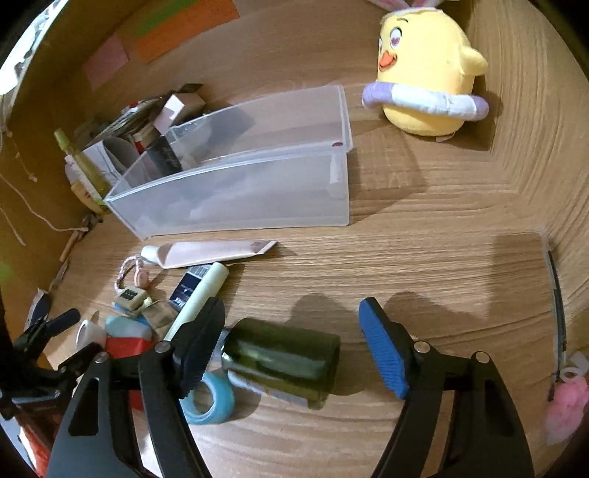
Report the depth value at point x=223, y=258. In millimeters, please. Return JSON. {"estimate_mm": 179}
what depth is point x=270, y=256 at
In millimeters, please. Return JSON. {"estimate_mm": 182}
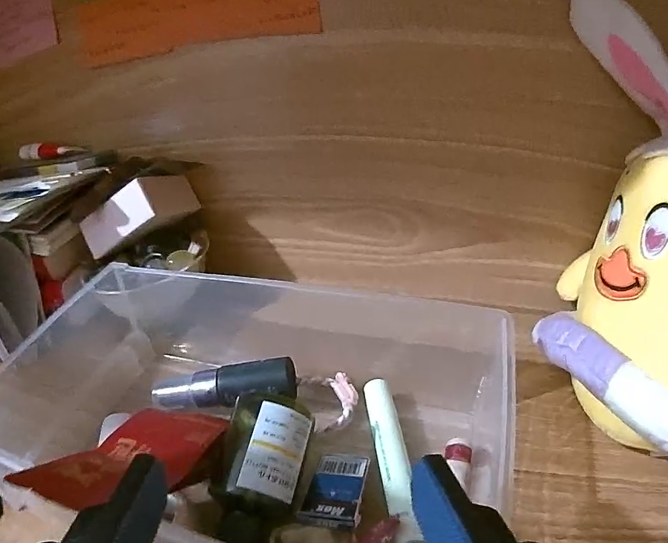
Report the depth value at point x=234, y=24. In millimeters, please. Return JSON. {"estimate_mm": 300}
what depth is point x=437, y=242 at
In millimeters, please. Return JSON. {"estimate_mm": 349}
